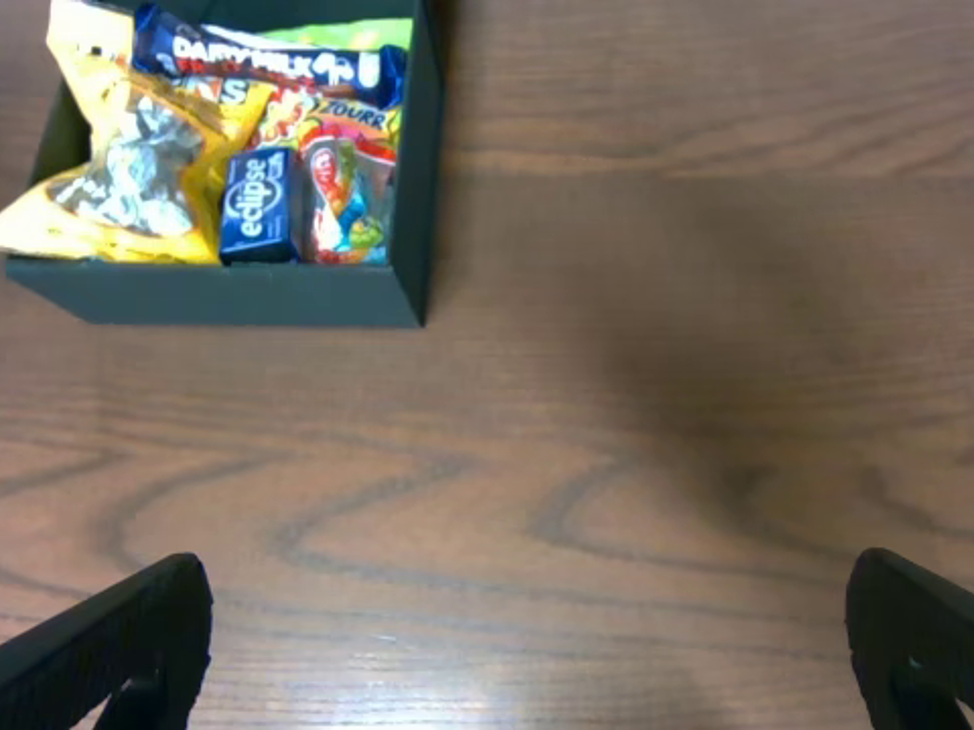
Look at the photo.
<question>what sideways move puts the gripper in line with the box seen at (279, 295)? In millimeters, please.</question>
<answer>127 mm left</answer>
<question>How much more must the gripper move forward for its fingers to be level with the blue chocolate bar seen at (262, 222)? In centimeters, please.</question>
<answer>~26.7 cm</answer>
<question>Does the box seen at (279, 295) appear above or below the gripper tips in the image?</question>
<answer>Above</answer>
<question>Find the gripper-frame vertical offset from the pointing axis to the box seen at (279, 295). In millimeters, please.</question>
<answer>39 mm down</answer>
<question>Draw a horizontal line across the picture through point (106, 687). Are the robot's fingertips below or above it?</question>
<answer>Above</answer>
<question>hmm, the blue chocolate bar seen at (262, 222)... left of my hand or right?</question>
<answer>Left</answer>
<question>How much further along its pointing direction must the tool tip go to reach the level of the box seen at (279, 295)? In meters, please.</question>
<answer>~0.253 m</answer>
